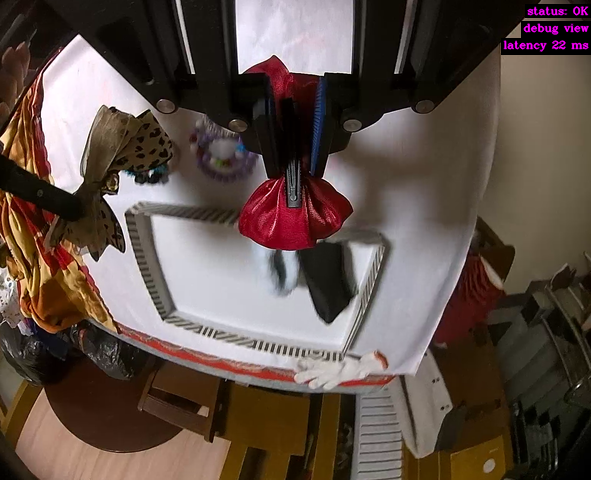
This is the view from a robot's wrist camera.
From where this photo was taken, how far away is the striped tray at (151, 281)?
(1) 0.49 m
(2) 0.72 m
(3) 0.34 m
3
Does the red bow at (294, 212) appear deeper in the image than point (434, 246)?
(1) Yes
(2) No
2
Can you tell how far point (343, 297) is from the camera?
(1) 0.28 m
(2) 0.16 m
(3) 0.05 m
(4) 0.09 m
1
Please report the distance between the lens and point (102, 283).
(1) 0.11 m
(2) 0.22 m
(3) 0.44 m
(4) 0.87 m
3
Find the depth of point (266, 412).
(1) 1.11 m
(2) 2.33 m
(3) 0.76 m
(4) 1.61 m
3
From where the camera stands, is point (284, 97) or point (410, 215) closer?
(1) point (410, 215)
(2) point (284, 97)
2
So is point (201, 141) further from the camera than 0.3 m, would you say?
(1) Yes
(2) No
2
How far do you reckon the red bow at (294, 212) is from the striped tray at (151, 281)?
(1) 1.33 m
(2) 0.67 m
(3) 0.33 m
3
